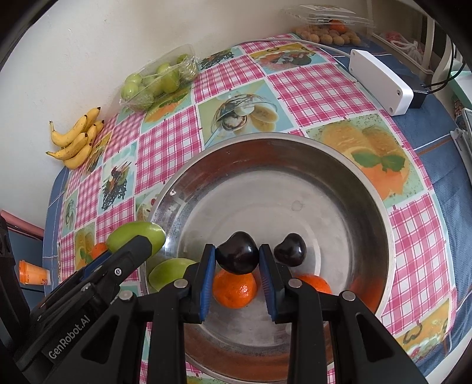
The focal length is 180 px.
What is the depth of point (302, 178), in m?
0.166
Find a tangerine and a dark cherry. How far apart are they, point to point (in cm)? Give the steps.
Tangerine: at (318, 283), depth ≈ 11.3 cm
Dark cherry: at (238, 255), depth ≈ 11.5 cm
Gap in the image plane ≈ 6.4 cm
Depth gap = 11.5 - 11.3 = 0.2 cm
Total distance = √(gap in the image plane² + depth gap²) = √(6.4² + 0.2²) = 6.4 cm
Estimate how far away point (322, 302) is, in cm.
6.8
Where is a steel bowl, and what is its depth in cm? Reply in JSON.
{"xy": [266, 185], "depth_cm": 18.0}
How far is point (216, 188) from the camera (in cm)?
19.5
